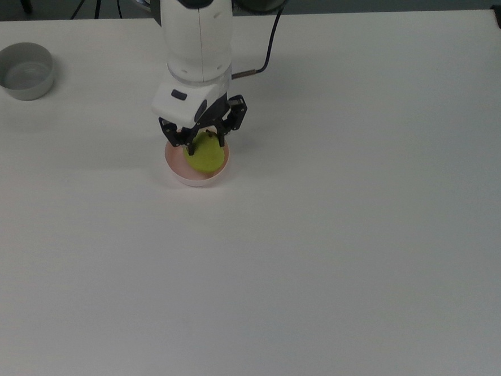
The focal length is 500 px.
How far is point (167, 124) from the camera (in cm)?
77.9
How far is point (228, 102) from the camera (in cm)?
78.9
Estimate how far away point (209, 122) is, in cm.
79.9
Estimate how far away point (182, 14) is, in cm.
56.2
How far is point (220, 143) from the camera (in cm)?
86.8
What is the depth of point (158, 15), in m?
0.64
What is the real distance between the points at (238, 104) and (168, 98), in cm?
16.1
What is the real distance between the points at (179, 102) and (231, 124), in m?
0.18
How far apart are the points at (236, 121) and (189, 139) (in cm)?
8.2
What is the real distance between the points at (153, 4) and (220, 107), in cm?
17.4
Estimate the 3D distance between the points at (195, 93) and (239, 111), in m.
0.15
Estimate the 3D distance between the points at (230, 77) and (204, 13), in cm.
14.7
